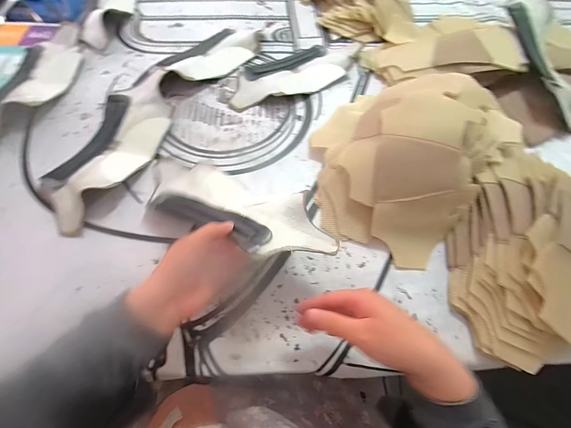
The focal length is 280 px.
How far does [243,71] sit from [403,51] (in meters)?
0.37

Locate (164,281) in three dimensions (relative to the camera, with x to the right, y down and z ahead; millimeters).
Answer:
(-126, 70, 287)

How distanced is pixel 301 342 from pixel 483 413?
20.1cm

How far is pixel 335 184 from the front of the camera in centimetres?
46.8

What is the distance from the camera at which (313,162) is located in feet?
1.73

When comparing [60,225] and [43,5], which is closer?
[60,225]

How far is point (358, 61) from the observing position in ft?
2.25

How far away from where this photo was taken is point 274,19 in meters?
0.77

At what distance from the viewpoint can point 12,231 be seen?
42.6 centimetres

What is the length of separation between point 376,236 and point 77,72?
709 millimetres

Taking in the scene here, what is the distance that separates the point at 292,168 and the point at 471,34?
0.52 meters

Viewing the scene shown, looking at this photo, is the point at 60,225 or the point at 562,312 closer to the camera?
the point at 562,312

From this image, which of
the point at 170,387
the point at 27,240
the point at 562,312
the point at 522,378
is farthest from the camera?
the point at 522,378

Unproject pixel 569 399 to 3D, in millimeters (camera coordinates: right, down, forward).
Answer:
(945, 619, 916)

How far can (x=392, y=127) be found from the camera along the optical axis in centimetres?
45.3

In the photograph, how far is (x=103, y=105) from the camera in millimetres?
574

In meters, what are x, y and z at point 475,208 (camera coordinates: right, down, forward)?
(0.316, -0.010, 0.458)

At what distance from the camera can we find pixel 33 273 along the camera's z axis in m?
0.40

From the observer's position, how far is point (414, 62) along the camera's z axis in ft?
2.05

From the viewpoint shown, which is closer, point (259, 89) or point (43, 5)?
point (259, 89)

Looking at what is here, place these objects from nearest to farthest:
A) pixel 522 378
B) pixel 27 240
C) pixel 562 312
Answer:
1. pixel 562 312
2. pixel 27 240
3. pixel 522 378

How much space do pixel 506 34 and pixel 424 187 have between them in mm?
511

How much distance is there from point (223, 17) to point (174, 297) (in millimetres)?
786
